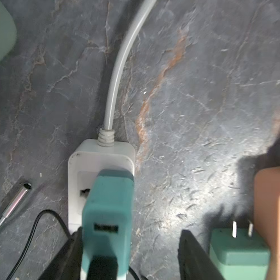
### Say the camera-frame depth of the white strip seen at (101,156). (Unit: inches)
5.2 in

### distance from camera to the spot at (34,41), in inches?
5.6 in

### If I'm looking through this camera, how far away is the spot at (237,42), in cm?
14.8 cm

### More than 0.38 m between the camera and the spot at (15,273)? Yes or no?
No

